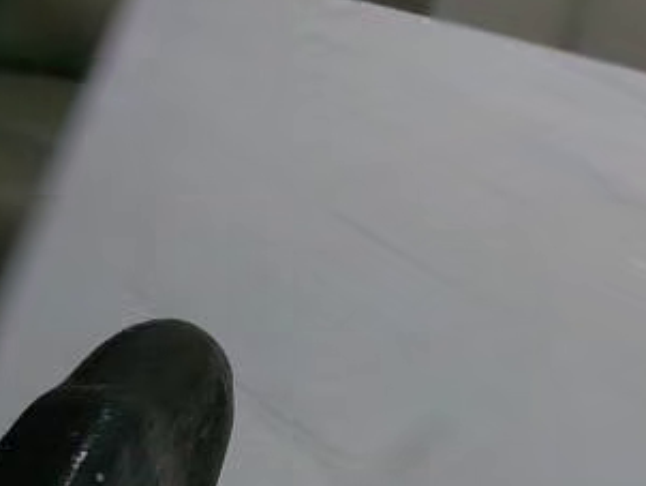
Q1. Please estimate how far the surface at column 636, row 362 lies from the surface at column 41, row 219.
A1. About 214 millimetres.

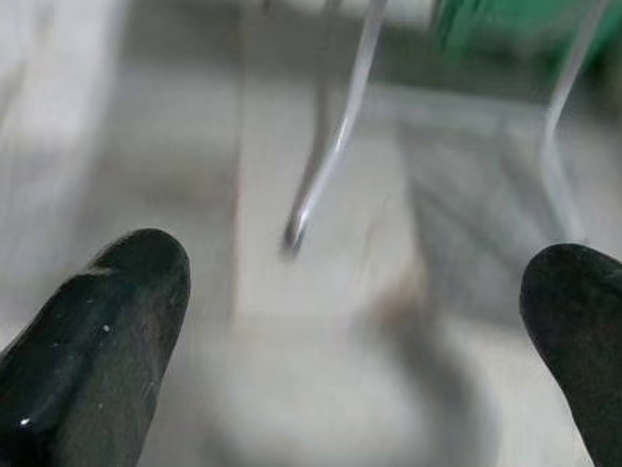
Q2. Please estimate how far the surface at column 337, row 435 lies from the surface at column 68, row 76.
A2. About 713 millimetres.

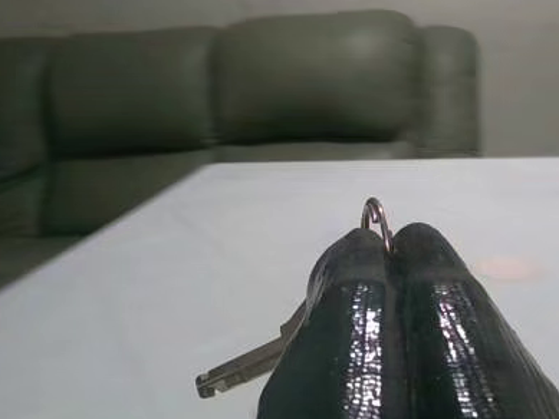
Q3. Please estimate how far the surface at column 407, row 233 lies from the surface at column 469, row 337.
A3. About 32 millimetres.

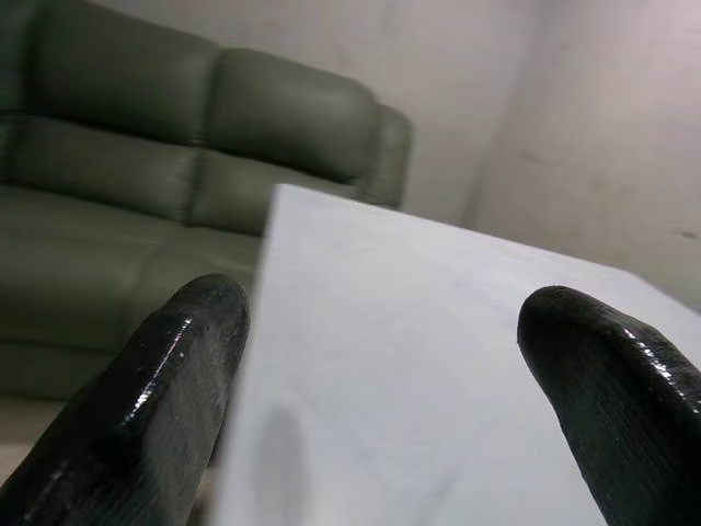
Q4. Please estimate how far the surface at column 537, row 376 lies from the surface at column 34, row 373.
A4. About 1157 millimetres.

